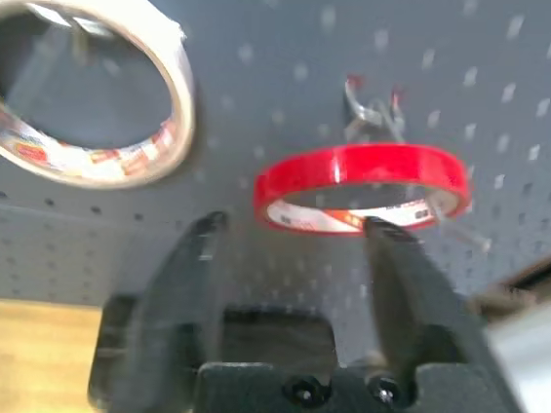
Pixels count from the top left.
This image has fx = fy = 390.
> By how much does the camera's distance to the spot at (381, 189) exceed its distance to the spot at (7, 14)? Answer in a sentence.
My estimate is 9.6 centimetres.
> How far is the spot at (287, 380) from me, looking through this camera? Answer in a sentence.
The camera is 6.4 centimetres from the spot at (287, 380).
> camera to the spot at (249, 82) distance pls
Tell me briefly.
Close to 17.5 centimetres.
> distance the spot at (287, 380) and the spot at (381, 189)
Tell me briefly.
roughly 17.7 centimetres
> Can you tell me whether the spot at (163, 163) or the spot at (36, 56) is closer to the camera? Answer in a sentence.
That would be the spot at (36, 56).
